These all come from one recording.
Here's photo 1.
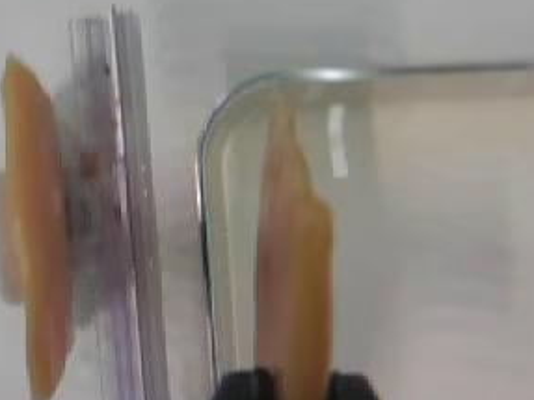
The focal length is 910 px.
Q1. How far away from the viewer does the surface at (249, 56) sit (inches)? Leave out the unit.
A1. 12.2

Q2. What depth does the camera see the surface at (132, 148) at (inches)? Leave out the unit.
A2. 12.0

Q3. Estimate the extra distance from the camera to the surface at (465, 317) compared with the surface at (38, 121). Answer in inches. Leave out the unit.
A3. 4.2

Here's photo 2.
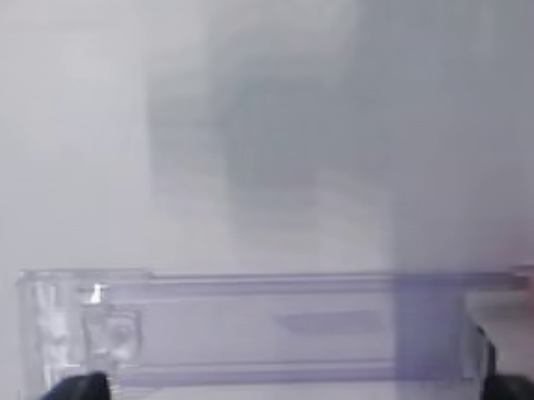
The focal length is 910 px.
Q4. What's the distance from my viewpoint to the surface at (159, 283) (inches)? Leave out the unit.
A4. 10.4

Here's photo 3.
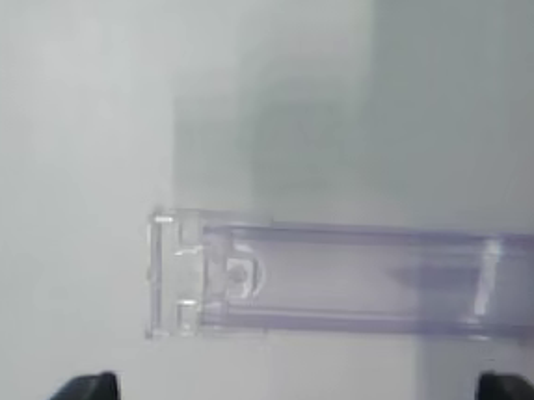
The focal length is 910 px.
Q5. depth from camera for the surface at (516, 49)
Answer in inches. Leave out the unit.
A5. 10.3

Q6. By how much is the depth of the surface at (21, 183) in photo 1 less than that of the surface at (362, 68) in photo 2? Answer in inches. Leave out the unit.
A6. 1.4

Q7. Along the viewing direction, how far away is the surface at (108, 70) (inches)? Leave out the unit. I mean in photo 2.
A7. 9.7

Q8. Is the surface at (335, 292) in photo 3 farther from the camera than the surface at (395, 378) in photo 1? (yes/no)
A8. no

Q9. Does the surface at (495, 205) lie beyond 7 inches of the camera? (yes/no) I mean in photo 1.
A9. yes

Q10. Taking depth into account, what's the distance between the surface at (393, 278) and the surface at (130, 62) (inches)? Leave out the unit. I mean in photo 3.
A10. 4.0

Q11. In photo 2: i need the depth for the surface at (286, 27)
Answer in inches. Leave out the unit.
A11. 9.6

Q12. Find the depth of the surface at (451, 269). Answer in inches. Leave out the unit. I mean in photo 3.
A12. 11.0

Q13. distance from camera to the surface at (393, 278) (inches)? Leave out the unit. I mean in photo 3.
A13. 11.0

